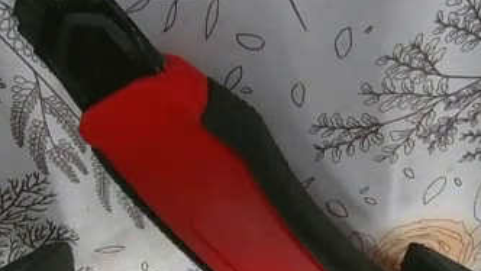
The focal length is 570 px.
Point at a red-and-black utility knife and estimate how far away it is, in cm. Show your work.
Position in the image: (193, 154)
Endpoints: (160, 226), (263, 122)
Span in pixels = sqrt((263 - 160)^2 + (226 - 122)^2) = 146 px
Actual span ≈ 3.2 cm
Depth = focal length * actual span / span in pixels = 570 * 3.2 / 146 = 12.5 cm
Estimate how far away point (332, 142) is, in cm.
14.1
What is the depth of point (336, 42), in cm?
12.4
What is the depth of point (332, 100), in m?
0.133
